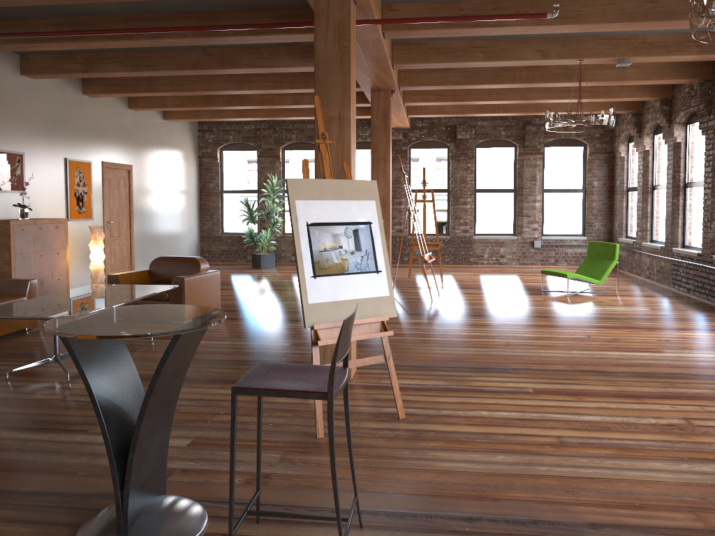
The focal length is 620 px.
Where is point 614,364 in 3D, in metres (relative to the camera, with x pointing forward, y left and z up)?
(5.39, -2.24, -1.09)

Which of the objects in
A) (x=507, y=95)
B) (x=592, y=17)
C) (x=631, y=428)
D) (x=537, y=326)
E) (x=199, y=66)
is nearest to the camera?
(x=631, y=428)

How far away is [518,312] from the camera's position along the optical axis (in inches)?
316

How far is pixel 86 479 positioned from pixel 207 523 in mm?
847

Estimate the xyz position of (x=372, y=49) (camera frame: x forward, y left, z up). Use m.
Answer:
(6.75, -0.16, 2.07)

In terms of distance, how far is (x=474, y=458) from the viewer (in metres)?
3.40

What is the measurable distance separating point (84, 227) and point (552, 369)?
25.0 ft

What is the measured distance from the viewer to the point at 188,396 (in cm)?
450

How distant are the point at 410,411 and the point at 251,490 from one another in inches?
57.3

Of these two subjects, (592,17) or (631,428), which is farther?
(592,17)

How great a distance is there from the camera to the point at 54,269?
8.34 metres

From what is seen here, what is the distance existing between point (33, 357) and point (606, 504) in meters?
4.97

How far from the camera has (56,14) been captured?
6.47 metres

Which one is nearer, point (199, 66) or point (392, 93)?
point (199, 66)

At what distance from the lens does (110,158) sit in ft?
34.6

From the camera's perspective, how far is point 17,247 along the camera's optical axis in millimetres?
7601

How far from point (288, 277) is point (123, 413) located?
9.27 m

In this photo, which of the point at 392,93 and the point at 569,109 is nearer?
the point at 569,109

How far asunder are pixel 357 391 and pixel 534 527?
82.7 inches

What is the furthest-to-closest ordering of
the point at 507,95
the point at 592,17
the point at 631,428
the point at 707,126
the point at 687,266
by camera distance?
the point at 507,95 > the point at 687,266 > the point at 707,126 > the point at 592,17 > the point at 631,428

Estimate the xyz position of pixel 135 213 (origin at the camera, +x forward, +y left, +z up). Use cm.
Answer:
(1146, 411, 49)

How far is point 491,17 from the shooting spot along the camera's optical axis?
213 inches

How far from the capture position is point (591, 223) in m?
13.5
